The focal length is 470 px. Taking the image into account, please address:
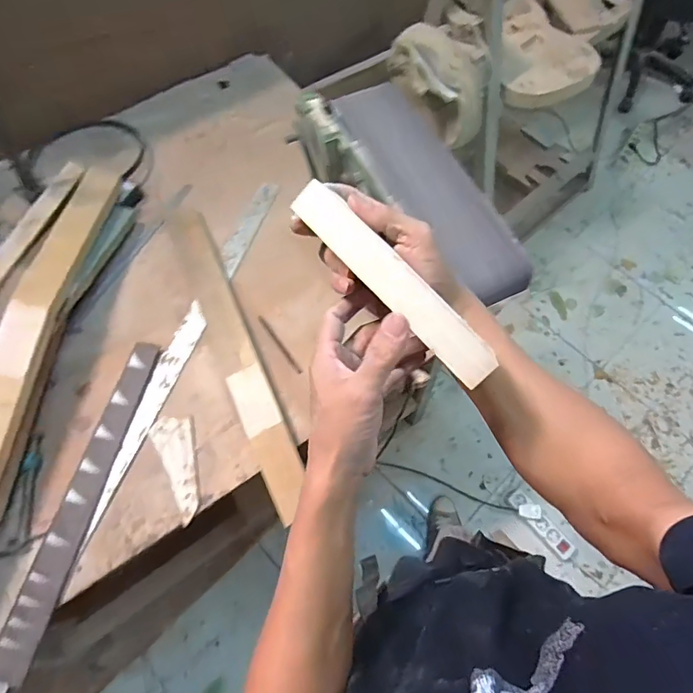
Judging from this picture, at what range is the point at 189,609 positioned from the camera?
1.248 metres

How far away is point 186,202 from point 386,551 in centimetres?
105.4

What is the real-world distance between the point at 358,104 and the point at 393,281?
1.661 ft

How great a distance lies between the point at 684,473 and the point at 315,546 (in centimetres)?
154.8

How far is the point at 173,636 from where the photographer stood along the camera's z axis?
1219mm

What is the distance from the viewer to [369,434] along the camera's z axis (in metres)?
0.326

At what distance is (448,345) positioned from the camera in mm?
334

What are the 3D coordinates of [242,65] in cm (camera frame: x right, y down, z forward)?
(-23.7, -64.6, 113.0)

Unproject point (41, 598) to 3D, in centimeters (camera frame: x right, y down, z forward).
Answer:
(-42.0, 35.0, 65.6)

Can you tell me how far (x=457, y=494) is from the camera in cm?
136.4

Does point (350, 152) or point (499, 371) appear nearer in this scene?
point (499, 371)

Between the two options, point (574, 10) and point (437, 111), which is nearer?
point (437, 111)

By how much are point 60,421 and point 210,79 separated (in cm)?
82.3

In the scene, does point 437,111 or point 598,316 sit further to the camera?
point 598,316

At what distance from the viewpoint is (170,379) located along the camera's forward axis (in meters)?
0.814

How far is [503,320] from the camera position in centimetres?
160.7

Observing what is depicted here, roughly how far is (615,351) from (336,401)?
153.4 cm

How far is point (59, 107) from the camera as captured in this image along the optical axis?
1.143m

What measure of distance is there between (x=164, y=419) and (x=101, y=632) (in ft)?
2.695

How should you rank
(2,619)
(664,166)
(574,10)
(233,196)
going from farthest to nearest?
(664,166) → (574,10) → (233,196) → (2,619)

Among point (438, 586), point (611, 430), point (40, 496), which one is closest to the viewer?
point (611, 430)

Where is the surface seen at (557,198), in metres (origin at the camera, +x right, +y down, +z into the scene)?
(0.809, -0.560, 1.764)

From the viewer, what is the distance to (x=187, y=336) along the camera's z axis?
0.853 meters
